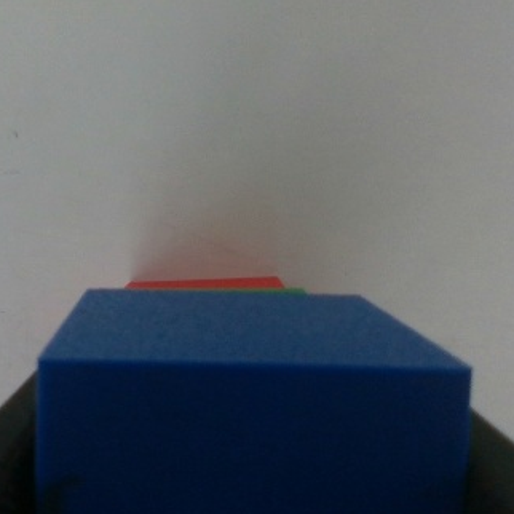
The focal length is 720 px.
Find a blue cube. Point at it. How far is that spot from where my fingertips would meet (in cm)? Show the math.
Where the fingertips would meet: at (222, 431), depth ≈ 11.9 cm
Blue cube: at (254, 409), depth ≈ 8.9 cm
Forward = object depth − fingertip depth = 8.9 − 11.9 = -3.0 cm
Right of the fingertips ≈ 0.2 cm
Down from the fingertips ≈ -1.1 cm
Total distance = √(forward² + right² + down²) = √((-3.0)² + 0.2² + (-1.1)²) = 3.2 cm
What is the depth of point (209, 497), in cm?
9.0
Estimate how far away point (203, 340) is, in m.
0.10
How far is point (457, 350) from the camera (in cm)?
23.5
